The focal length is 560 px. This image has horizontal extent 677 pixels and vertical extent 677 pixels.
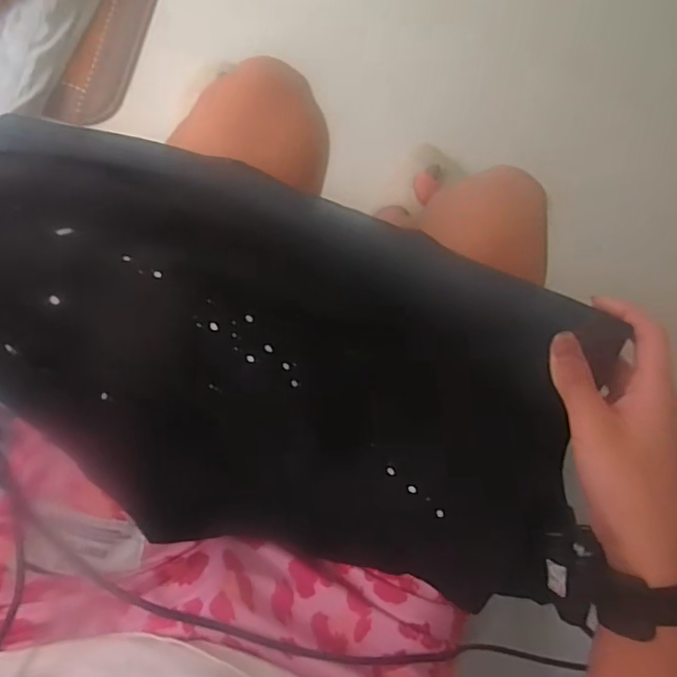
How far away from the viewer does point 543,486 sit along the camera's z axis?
367 millimetres

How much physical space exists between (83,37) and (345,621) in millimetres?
886

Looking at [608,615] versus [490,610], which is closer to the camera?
[608,615]

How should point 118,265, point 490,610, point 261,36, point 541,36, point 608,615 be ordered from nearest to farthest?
point 118,265
point 608,615
point 490,610
point 261,36
point 541,36

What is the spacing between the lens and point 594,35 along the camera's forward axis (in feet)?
3.592

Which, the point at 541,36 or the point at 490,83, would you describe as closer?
the point at 490,83

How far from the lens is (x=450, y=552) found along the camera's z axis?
14.14 inches

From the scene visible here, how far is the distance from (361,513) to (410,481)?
1.44 inches

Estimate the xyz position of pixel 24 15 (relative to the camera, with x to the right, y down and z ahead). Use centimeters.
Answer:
(-46.2, -47.6, 78.4)

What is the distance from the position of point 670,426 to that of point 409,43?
825 mm

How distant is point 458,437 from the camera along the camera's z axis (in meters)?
0.362

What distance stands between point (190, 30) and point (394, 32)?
34.0 cm

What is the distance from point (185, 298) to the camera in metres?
0.317

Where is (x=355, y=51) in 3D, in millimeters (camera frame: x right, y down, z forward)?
(27, -494, 956)

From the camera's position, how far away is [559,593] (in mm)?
383

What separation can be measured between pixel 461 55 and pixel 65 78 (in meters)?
0.641

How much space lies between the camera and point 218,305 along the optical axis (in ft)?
1.061

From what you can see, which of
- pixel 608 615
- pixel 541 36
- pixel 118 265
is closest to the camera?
pixel 118 265

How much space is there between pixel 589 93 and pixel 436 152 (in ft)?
1.535

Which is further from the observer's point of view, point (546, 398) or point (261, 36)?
point (261, 36)

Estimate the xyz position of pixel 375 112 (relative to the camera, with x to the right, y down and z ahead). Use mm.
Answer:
(63, -401, 993)

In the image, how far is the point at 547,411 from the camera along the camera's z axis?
0.365m

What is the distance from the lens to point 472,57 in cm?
94.3
